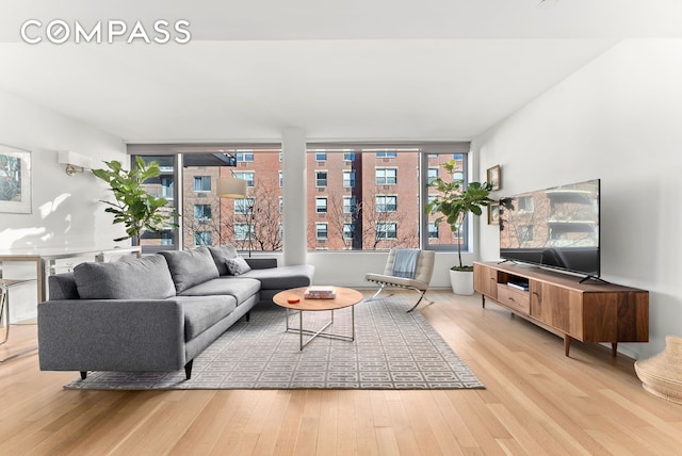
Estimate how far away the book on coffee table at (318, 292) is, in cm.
306.6
